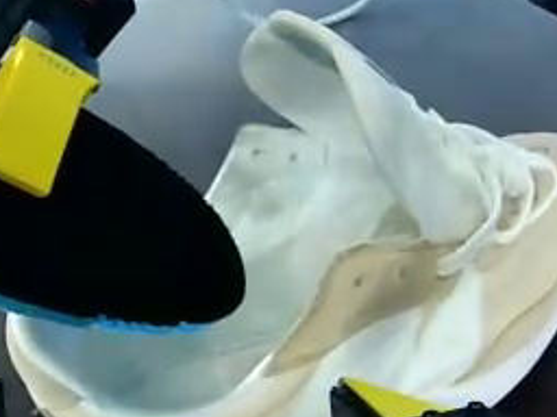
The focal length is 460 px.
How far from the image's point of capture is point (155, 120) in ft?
1.490

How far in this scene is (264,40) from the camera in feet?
0.457

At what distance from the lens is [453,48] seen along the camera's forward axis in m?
0.420

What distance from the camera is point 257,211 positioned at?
7.55 inches

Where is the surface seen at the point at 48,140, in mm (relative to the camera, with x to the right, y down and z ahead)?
(-57, -18, 105)

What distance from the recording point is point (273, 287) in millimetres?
197

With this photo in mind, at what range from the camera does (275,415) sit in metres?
0.135

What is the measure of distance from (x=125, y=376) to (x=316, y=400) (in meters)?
0.067

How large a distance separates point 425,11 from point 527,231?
0.414 m

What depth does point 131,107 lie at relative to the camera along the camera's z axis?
0.492 m

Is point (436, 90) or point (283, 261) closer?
point (283, 261)

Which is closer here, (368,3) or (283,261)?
(283,261)

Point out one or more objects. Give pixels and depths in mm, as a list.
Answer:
- shoe (351, 266): 123 mm

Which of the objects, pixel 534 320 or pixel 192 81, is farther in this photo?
pixel 192 81

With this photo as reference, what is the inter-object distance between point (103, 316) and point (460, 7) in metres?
0.540

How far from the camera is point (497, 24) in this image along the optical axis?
44.1 cm

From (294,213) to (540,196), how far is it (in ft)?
0.349

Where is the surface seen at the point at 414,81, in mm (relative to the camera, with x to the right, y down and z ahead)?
(126, -112, 393)
